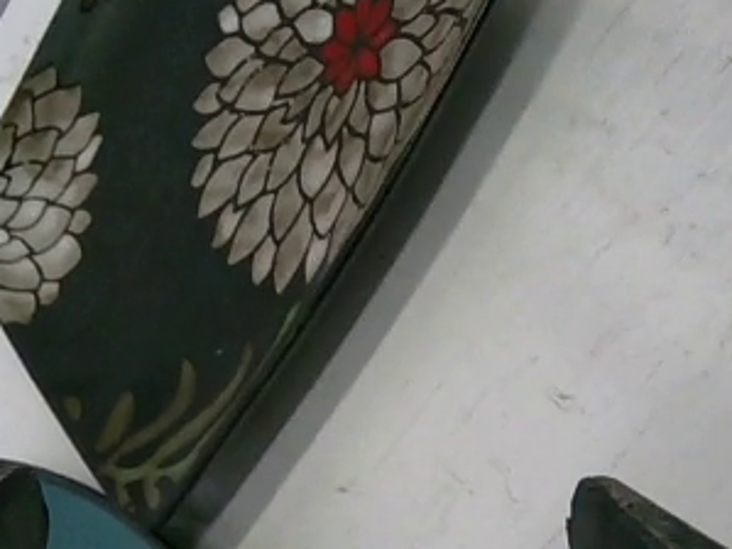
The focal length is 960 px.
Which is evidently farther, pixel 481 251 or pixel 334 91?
pixel 334 91

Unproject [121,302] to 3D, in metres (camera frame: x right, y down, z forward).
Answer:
(-0.080, 0.010, 0.314)

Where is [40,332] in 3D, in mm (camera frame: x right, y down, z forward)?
(-111, 20, 325)

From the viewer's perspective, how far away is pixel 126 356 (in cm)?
30.1

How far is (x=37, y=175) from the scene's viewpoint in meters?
0.364

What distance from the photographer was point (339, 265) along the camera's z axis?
235mm

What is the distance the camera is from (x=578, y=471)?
0.670 feet

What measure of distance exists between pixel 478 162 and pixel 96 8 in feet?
0.596

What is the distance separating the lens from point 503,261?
0.234 meters

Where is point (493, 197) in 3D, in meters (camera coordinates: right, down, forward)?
(0.031, -0.018, 0.241)

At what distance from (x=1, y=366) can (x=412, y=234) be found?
0.201m

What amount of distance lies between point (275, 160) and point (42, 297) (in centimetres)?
10.9

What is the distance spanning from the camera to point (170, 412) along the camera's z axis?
276 mm

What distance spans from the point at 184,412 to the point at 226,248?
0.050 meters

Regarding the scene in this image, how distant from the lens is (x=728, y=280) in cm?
19.6

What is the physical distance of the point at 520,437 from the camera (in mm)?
216

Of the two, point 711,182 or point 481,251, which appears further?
point 481,251

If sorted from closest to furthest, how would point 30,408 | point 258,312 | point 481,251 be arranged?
point 481,251 < point 258,312 < point 30,408

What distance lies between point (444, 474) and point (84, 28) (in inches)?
8.92

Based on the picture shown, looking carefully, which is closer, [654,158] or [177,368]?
[654,158]

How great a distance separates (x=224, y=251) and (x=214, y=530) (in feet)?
0.270

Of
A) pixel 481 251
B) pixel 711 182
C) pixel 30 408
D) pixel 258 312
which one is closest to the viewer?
pixel 711 182

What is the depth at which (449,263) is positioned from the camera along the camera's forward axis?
244 millimetres
